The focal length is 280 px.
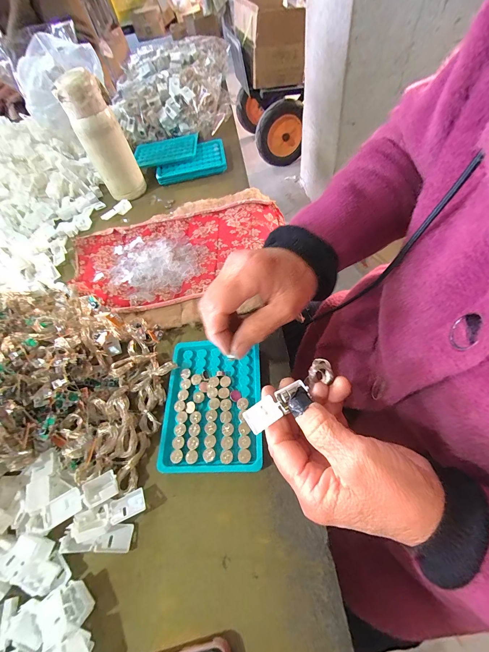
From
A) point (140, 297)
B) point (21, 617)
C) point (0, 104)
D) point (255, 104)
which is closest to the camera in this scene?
point (21, 617)

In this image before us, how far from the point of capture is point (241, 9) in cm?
134.2

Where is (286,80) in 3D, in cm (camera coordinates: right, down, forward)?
(22.1, -129.9, 148.3)

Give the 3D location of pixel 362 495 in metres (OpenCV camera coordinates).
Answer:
(0.071, 0.101, 0.168)

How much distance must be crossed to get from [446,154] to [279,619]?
37.1cm

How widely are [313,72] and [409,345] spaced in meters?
1.33

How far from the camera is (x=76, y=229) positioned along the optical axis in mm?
482

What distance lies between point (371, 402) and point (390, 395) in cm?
3.6

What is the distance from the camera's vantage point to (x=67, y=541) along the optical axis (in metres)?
0.23

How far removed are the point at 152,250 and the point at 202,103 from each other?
351mm

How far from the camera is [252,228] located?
412 mm

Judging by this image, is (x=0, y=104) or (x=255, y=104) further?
(x=255, y=104)

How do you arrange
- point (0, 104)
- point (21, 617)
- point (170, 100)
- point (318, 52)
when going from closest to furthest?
1. point (21, 617)
2. point (170, 100)
3. point (0, 104)
4. point (318, 52)

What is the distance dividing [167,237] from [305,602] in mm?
436

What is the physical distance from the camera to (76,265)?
0.44m

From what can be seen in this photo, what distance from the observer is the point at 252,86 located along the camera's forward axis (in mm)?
1434

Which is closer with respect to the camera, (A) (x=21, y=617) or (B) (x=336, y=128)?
(A) (x=21, y=617)

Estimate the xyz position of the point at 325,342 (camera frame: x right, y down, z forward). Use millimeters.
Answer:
(119, 25, 411)

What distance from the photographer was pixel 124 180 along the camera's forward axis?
0.48m

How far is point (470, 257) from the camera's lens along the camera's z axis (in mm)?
204

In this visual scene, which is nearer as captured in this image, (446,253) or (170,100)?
(446,253)

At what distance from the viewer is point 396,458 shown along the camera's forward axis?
17.2 centimetres

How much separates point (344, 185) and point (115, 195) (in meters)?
0.42
